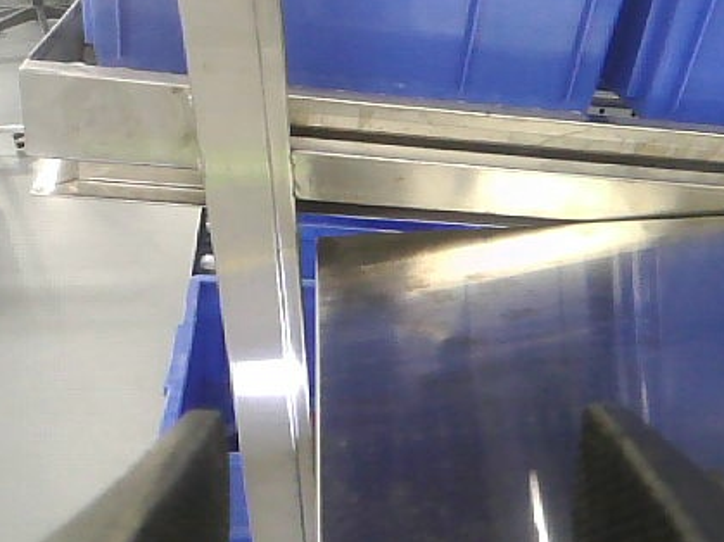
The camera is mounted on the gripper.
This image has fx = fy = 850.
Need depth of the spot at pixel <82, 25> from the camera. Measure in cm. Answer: 76 cm.
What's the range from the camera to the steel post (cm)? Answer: 64 cm.
